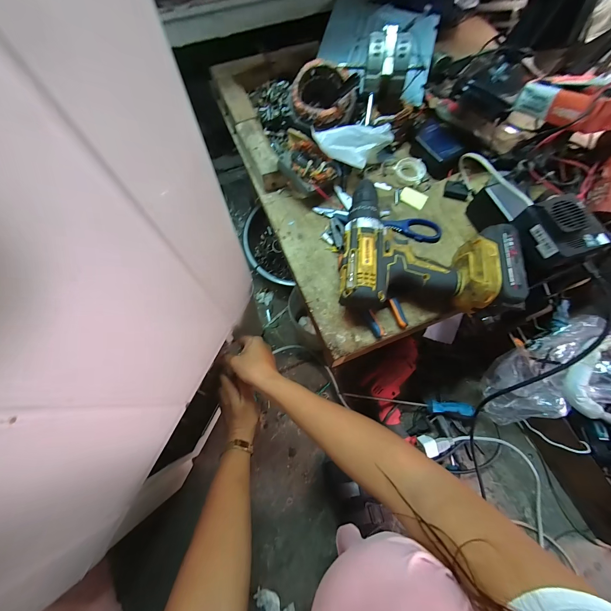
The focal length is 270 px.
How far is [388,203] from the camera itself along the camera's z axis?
0.44m

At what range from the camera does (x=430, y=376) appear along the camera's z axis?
2.169 feet

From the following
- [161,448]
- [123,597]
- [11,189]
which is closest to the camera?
[11,189]

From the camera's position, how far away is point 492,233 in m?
0.34

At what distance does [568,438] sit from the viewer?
1.728 feet

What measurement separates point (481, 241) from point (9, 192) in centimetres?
41.1

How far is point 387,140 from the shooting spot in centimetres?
43.3

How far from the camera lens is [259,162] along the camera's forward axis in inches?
16.83

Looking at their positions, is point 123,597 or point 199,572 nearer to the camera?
point 199,572

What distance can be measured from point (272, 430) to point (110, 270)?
557 mm

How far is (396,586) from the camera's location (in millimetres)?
173

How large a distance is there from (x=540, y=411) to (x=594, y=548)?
0.34 metres

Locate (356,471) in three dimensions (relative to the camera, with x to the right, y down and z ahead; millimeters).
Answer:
(61, 197, 319)

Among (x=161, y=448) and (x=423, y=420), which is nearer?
(x=161, y=448)

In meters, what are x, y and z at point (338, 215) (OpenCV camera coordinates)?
(0.052, -0.141, 0.422)

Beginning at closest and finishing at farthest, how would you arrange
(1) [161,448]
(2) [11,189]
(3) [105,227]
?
(2) [11,189] < (3) [105,227] < (1) [161,448]

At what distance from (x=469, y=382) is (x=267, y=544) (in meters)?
0.57

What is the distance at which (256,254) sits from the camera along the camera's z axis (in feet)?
2.29

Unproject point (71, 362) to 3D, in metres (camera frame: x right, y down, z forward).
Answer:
(-0.168, 0.041, 0.193)

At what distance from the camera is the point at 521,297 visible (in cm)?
30.8

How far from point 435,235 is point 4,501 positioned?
0.53 meters

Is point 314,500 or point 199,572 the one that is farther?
point 314,500

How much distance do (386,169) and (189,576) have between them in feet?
1.98
